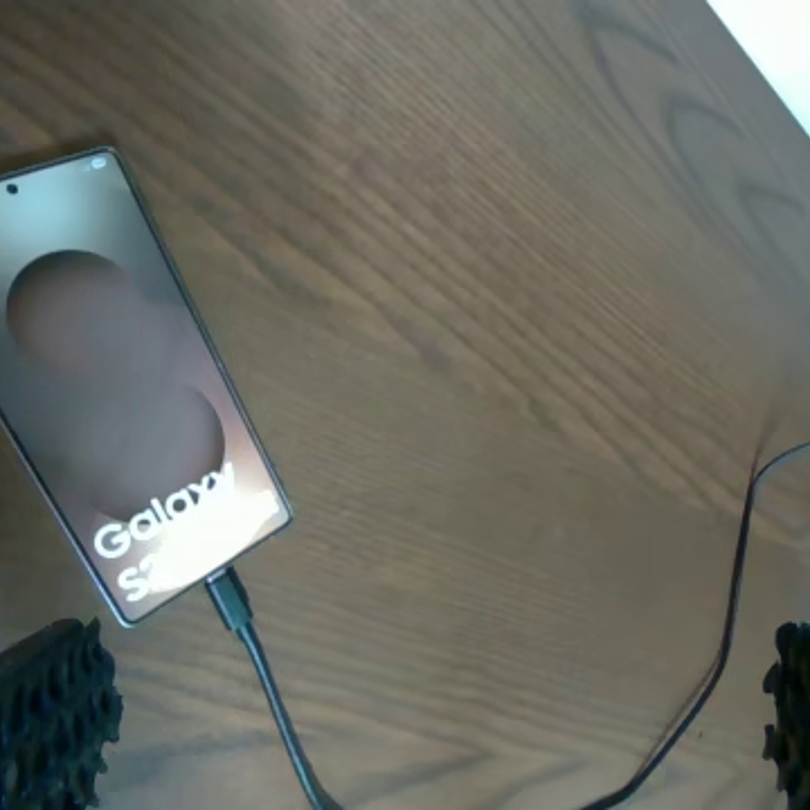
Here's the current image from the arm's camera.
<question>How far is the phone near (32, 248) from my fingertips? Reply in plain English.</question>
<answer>Roughly 22.7 cm.</answer>
